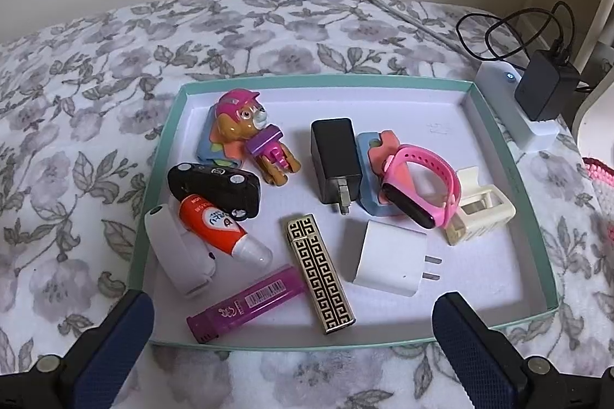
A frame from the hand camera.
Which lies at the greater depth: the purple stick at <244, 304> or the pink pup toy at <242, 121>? pink pup toy
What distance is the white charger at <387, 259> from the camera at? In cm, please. 19.9
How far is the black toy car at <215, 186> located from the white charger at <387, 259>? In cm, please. 12.8
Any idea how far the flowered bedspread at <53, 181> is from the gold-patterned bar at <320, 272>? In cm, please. 28.1
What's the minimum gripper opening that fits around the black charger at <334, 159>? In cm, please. 3.1
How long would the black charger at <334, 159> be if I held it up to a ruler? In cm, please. 7.1
